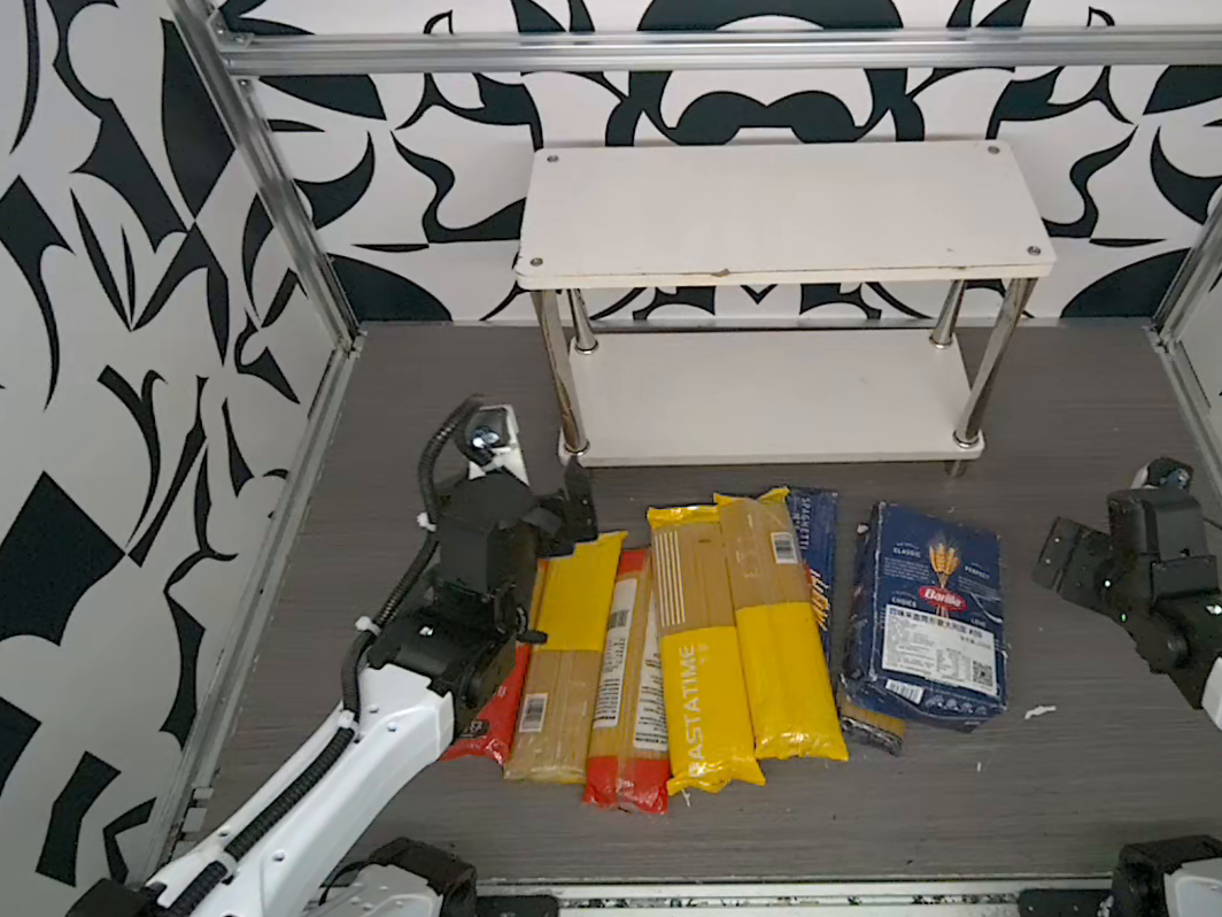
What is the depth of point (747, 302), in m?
1.249
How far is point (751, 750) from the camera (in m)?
0.811
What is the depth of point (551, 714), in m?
0.852
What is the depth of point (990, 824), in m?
0.824
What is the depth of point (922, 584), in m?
0.878
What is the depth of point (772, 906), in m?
0.780
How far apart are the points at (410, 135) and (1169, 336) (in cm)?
107.4
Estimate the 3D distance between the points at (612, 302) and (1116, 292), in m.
0.720
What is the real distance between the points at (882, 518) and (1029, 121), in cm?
50.7
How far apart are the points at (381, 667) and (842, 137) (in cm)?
77.2
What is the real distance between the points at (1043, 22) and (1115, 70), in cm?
11.1
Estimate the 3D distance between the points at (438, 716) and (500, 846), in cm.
34.4
